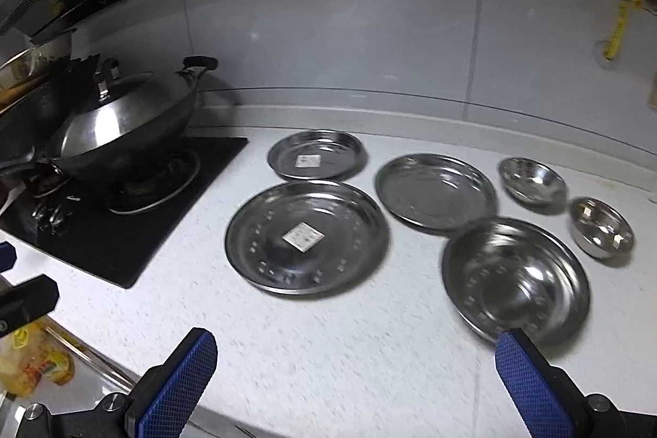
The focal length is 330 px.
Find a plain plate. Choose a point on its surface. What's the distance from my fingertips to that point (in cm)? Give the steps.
Where the fingertips would meet: at (355, 328), depth ≈ 12.9 cm
Plain plate: at (437, 190), depth ≈ 51.7 cm
Forward = object depth - fingertip depth = 51.7 - 12.9 = 38.8 cm
Right of the fingertips ≈ 13.4 cm
Down from the fingertips ≈ -11.0 cm
Total distance = sqrt(forward^2 + right^2 + down^2) = sqrt(38.8^2 + 13.4^2 + (-11.0)^2) = 42.5 cm
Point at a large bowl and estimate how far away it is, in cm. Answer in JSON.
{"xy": [516, 282], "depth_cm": 38.1}
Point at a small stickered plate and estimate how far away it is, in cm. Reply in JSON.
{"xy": [317, 155], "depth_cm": 59.6}
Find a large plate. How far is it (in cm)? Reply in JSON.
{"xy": [306, 238], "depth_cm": 44.3}
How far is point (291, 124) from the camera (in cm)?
68.1
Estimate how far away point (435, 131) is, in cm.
62.7
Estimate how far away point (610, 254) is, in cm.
40.1
